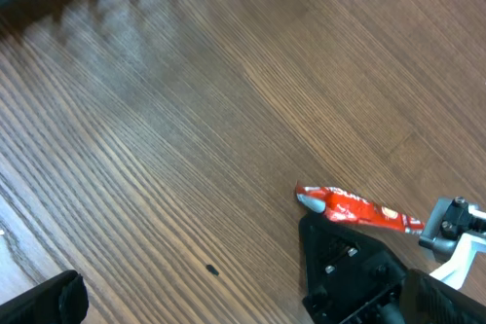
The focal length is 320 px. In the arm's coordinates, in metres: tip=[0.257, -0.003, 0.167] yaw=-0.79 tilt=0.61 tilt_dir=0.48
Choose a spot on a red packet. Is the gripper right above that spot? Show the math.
Red packet: pixel (346, 208)
Spot straight below the gripper: (199, 240)
Offset right in the picture ≈ 0.126 m
Offset up in the picture ≈ 0.029 m
Picture right, in the arm's axes = (cos(yaw), sin(yaw)) = (cos(-0.79), sin(-0.79)) = (0.704, -0.710)
Picture up, in the arm's axes = (-sin(yaw), cos(yaw)) = (0.710, 0.704)
Move = offset right · picture right + offset up · picture up = 0.126 · (0.704, -0.710) + 0.029 · (0.710, 0.704) = (0.109, -0.069) m
Goal = tip + move = (0.257, -0.003) + (0.109, -0.069) = (0.366, -0.072) m
Length of the move = √(0.109² + (-0.069)²) = 0.129 m
Lined up (within 0.02 m)? 0.129 ≥ 0.02, so no
